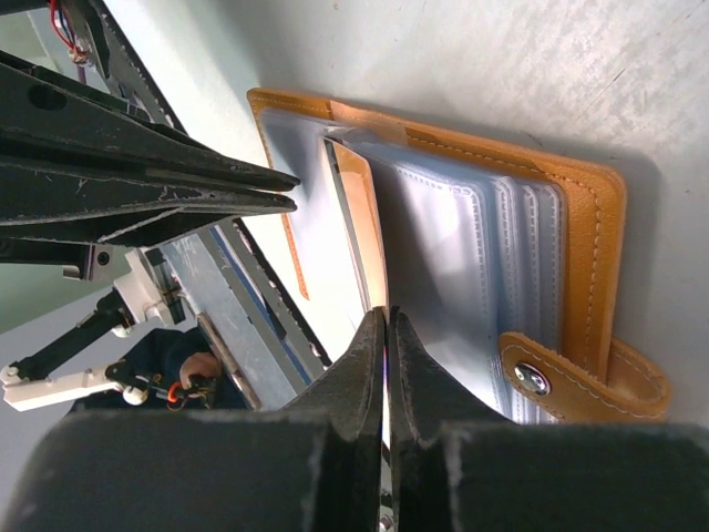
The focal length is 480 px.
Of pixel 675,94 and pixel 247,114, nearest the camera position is pixel 675,94.
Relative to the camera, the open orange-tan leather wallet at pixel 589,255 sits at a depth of 9.1 cm.
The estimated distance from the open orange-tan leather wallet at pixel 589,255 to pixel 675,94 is 3.3 cm.
